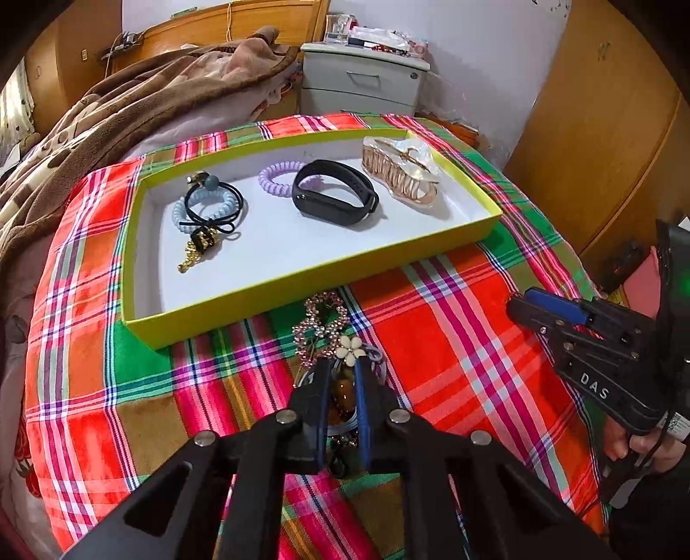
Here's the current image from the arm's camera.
| camera range to point (509, 110) | 868mm |
| point (263, 288) range from camera | 128mm |
| distance the plaid cloth at pixel (453, 323) to point (457, 476) | 115mm |
